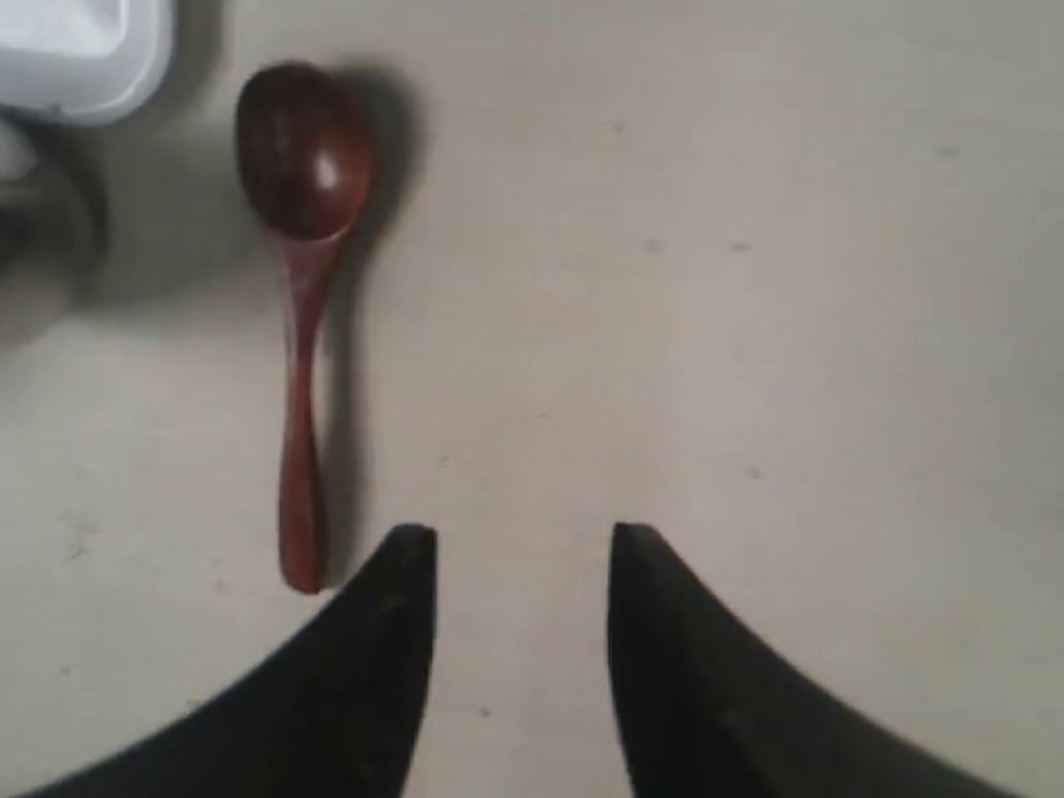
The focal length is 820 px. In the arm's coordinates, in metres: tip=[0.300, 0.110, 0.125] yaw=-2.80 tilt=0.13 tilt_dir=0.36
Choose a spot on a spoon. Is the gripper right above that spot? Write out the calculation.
Spoon: at (305, 148)
Where the gripper would land: (584, 313)
Gap right in the image ≈ -0.079 m
Gap up in the image ≈ 0.046 m
Image right, in the arm's axes = (cos(yaw), sin(yaw)) = (cos(-2.80), sin(-2.80)) = (-0.942, -0.335)
Image up, in the arm's axes = (-sin(yaw), cos(yaw)) = (0.335, -0.942)
Move = gap right * image right + gap up * image up = -0.079 * (-0.942, -0.335) + 0.046 * (0.335, -0.942) = (0.090, -0.017) m
Target = tip + move = (0.300, 0.110) + (0.090, -0.017) = (0.390, 0.093) m
Length of the move = sqrt(0.090^2 + (-0.017)^2) = 0.092 m
Lined up (within 0.02 m)? 0.092 >= 0.02, so no
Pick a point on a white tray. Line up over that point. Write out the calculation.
White tray: at (83, 62)
Where the gripper would land: (584, 313)
Gap right in the image ≈ -0.152 m
Gap up in the image ≈ 0.066 m
Image right, in the arm's axes = (cos(yaw), sin(yaw)) = (cos(-2.80), sin(-2.80)) = (-0.942, -0.335)
Image up, in the arm's axes = (-sin(yaw), cos(yaw)) = (0.335, -0.942)
Move = gap right * image right + gap up * image up = -0.152 * (-0.942, -0.335) + 0.066 * (0.335, -0.942) = (0.165, -0.011) m
Target = tip + move = (0.300, 0.110) + (0.165, -0.011) = (0.465, 0.099) m
Length of the move = sqrt(0.165^2 + (-0.011)^2) = 0.165 m
Lined up before moving (within 0.02 m)? 0.165 >= 0.02, so no
